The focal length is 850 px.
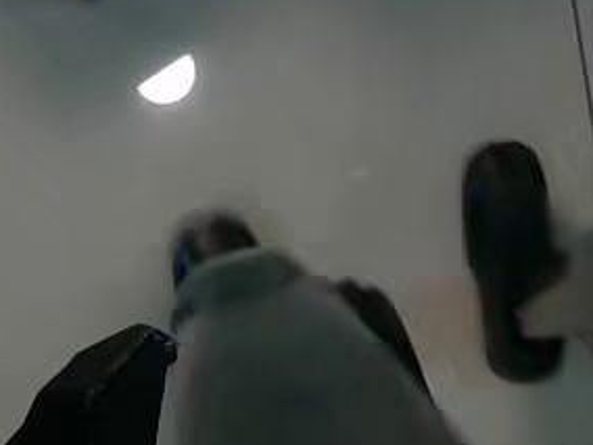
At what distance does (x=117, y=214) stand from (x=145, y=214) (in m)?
0.02

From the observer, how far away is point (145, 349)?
0.367 feet

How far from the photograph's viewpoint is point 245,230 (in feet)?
2.03

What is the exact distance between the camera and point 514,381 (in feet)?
2.14

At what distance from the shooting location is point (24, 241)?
605 millimetres

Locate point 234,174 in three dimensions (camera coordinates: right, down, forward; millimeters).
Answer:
(-44, -35, 624)

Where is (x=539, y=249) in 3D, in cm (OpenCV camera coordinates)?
(18.0, 2.0, 61.9)

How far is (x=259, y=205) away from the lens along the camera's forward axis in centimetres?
62.8

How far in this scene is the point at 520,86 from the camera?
0.65 metres

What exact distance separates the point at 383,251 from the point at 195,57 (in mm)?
199

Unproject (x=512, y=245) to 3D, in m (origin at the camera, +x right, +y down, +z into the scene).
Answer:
(0.158, 0.017, 0.613)

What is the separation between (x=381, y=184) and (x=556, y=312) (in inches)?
6.55

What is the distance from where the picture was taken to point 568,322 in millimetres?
536

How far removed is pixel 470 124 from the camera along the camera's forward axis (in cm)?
65.0

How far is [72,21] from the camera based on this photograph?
23.65 inches
